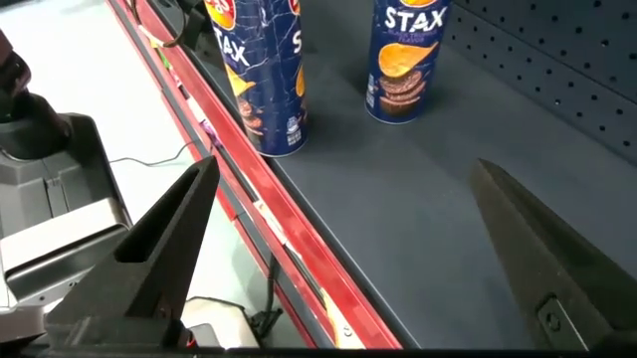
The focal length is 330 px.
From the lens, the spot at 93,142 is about fifty-four centimetres away.
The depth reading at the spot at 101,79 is one hundred sixty-four centimetres.
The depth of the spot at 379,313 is twenty-five centimetres.
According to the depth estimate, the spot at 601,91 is thirty-two centimetres from the camera.
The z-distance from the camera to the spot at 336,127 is thirty-four centimetres.
